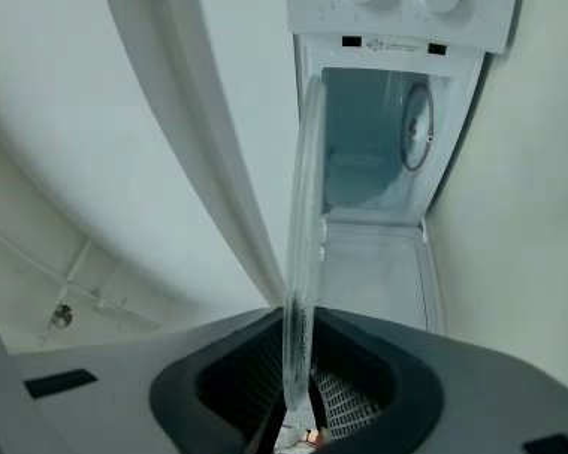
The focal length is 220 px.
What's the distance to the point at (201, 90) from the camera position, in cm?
around 64.5 centimetres
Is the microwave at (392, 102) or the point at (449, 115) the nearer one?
the point at (449, 115)
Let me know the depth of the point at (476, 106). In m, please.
around 0.228 metres
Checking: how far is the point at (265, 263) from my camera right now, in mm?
around 1734 millimetres
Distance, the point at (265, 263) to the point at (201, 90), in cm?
around 131.4 centimetres
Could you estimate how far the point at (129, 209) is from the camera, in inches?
around 44.3 inches
